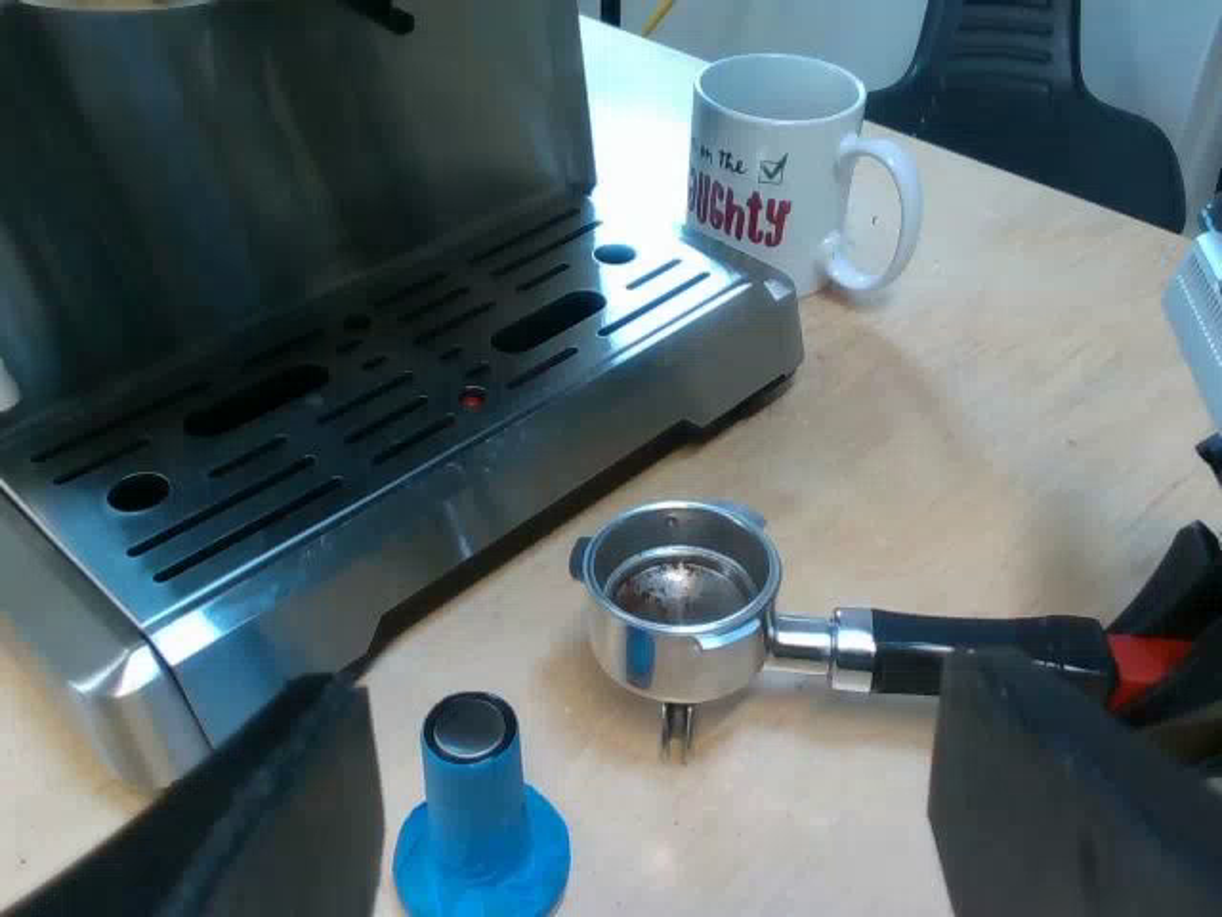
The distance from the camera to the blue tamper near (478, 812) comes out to 12 inches.
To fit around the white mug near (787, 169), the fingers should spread 4 inches.
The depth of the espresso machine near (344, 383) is 17 inches.
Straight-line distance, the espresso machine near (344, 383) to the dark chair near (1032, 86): 37 inches.
